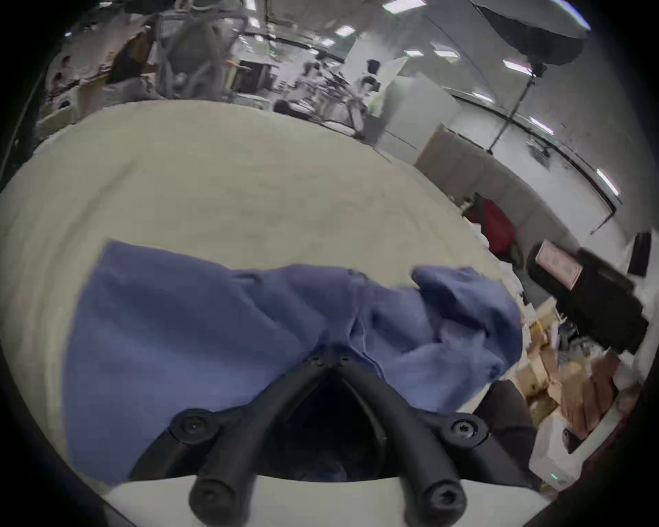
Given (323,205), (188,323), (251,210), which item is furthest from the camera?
(323,205)

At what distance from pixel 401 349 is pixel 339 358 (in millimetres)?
79

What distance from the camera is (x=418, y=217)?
0.424 m

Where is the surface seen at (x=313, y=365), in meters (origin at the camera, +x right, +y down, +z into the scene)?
(-0.008, 0.050, 0.088)

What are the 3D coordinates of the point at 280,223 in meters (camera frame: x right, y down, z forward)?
(-0.054, -0.044, 0.205)

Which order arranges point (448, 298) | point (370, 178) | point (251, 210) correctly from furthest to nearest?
1. point (370, 178)
2. point (251, 210)
3. point (448, 298)

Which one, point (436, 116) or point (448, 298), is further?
point (436, 116)

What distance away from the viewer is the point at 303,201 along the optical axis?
25.2 cm

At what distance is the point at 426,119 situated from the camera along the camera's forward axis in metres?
2.320

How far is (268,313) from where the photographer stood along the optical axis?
0.381ft

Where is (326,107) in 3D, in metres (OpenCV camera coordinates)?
(-0.064, -2.886, 2.848)

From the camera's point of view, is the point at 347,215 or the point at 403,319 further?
the point at 347,215

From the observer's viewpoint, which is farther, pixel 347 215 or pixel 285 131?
pixel 285 131

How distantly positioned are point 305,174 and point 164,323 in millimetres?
307

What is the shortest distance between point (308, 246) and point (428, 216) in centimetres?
40.6

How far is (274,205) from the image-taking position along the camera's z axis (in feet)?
0.726

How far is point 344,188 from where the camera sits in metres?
0.342

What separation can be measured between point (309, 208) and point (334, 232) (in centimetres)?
4.9

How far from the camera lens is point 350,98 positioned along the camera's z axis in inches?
84.06

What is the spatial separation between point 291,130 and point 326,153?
18.5cm

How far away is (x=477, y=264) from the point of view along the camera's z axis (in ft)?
1.409

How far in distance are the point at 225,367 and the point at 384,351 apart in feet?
0.372

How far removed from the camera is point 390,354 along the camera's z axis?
0.455 ft
